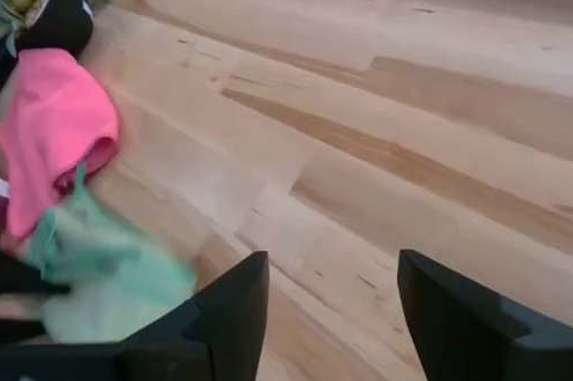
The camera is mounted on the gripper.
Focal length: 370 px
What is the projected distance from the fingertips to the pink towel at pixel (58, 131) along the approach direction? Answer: 27.4 cm
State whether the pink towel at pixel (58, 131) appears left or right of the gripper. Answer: left
